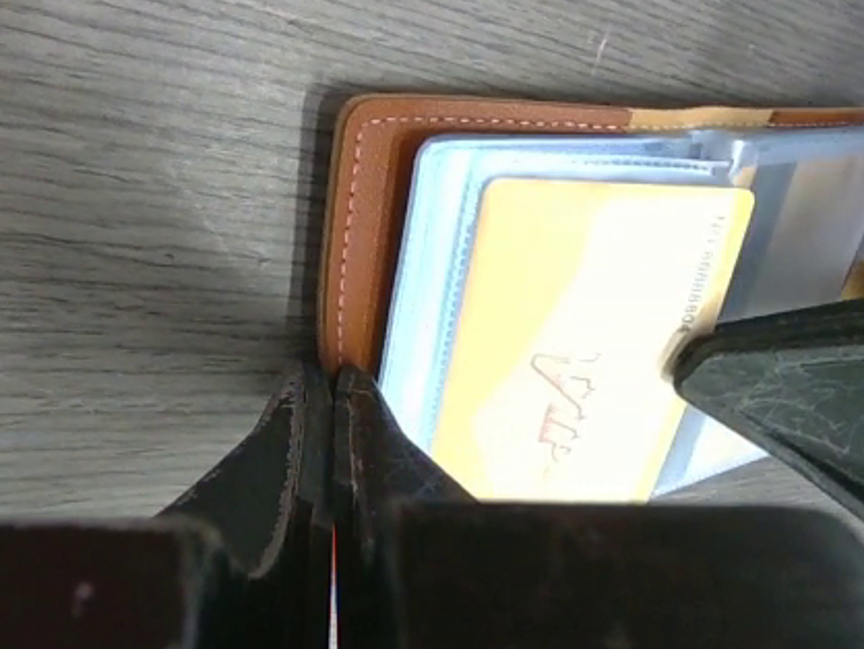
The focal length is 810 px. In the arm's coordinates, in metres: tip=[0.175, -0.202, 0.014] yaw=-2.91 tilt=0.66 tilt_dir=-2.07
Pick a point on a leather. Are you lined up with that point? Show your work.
Leather: pixel (383, 129)
Going straight down, the gripper lands at: (317, 375)
Error right in the picture ≈ 0.009 m
Error up in the picture ≈ 0.047 m
Picture right, in the arm's axes = (cos(yaw), sin(yaw)) = (cos(-2.91), sin(-2.91)) = (-0.973, -0.230)
Picture up, in the arm's axes = (-sin(yaw), cos(yaw)) = (0.230, -0.973)
Move = error right * picture right + error up * picture up = 0.009 * (-0.973, -0.230) + 0.047 * (0.230, -0.973) = (0.002, -0.048) m
Goal = tip + move = (0.175, -0.202) + (0.002, -0.048) = (0.177, -0.250) m
Length of the move = sqrt(0.002^2 + (-0.048)^2) = 0.048 m
Lined up (within 0.02 m)? 0.048 >= 0.02, so no
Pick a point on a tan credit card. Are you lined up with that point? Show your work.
Tan credit card: pixel (590, 282)
Going straight down, the gripper lands at: (317, 375)
Error right in the picture ≈ 0.047 m
Error up in the picture ≈ 0.018 m
Picture right, in the arm's axes = (cos(yaw), sin(yaw)) = (cos(-2.91), sin(-2.91)) = (-0.973, -0.230)
Picture up, in the arm's axes = (-sin(yaw), cos(yaw)) = (0.230, -0.973)
Move = error right * picture right + error up * picture up = 0.047 * (-0.973, -0.230) + 0.018 * (0.230, -0.973) = (-0.042, -0.028) m
Goal = tip + move = (0.175, -0.202) + (-0.042, -0.028) = (0.133, -0.230) m
Length of the move = sqrt((-0.042)^2 + (-0.028)^2) = 0.050 m
Lined up (within 0.02 m)? 0.050 >= 0.02, so no
